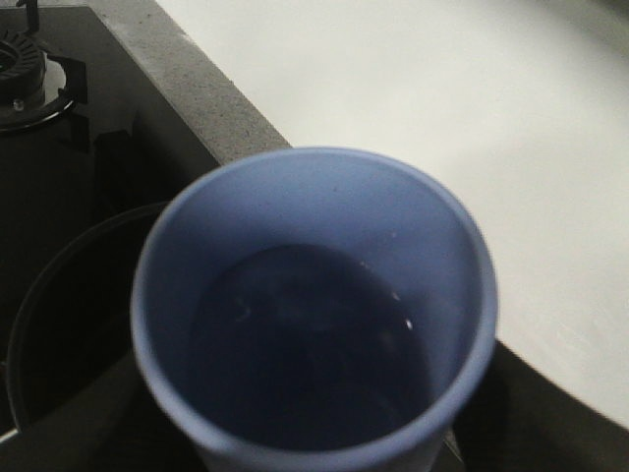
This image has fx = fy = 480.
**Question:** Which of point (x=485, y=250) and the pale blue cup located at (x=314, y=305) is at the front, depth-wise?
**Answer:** Point (x=485, y=250)

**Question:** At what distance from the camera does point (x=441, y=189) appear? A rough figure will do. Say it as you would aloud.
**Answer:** One hundred thirteen millimetres

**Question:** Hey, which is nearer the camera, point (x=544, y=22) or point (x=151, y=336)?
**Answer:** Point (x=151, y=336)

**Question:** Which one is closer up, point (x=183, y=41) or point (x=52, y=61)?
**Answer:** Point (x=52, y=61)

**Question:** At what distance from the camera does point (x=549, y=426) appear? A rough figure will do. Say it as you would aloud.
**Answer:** Seventy-three millimetres

